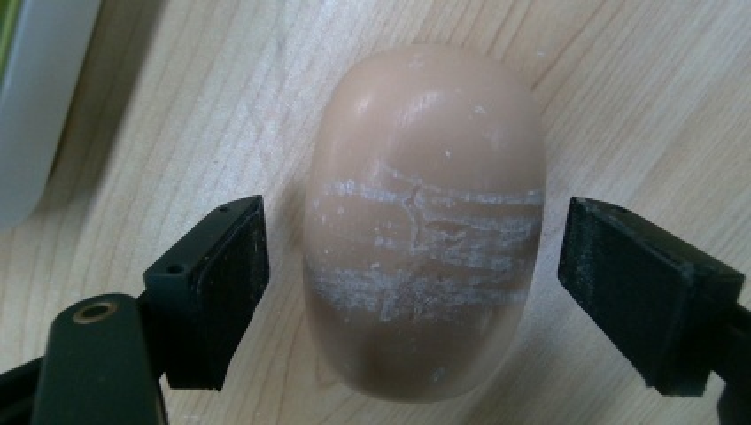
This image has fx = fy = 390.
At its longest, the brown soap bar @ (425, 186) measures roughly 9 cm.
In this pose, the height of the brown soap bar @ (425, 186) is 3 cm.
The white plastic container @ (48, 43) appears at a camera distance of 8 cm.
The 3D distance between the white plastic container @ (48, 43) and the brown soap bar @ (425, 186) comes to 9 cm.
